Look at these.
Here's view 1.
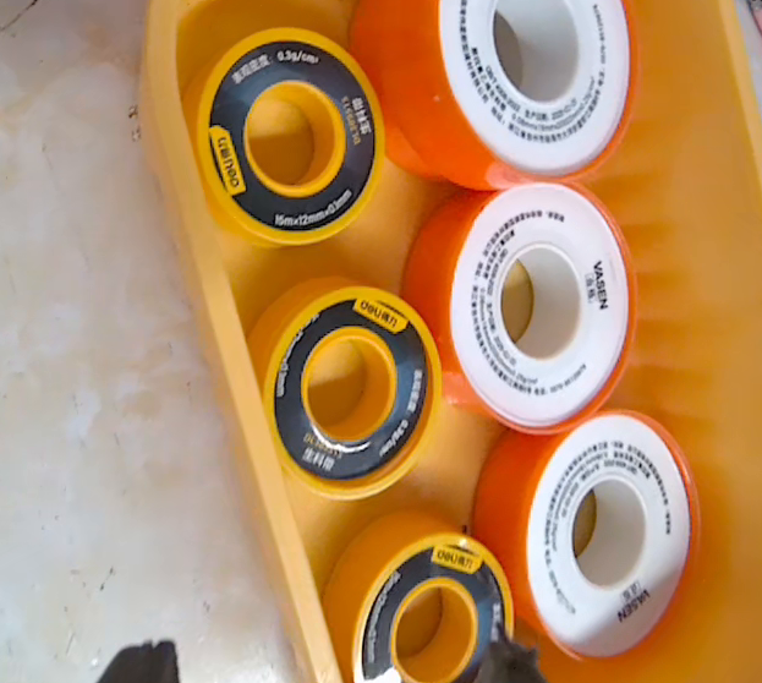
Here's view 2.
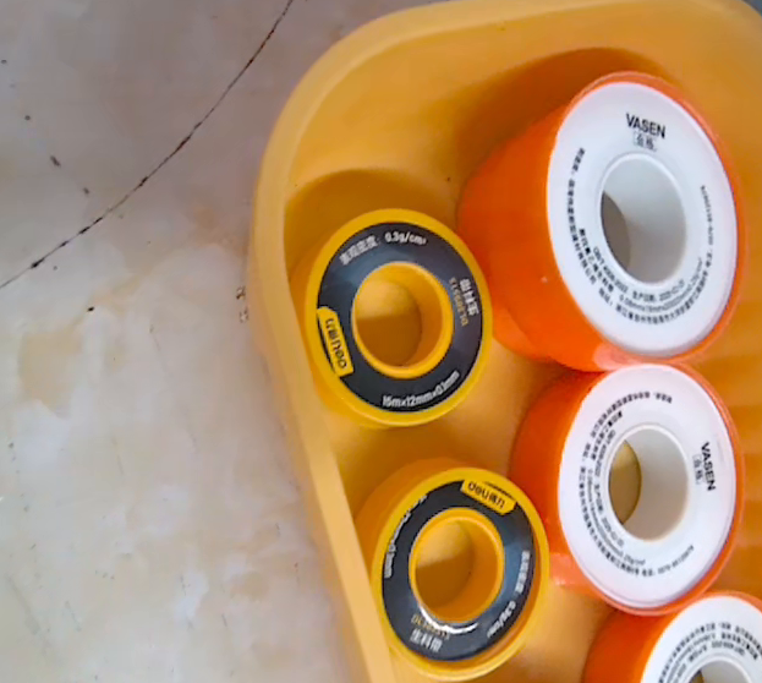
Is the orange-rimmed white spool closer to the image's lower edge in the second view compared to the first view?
Yes
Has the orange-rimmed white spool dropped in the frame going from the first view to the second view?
Yes
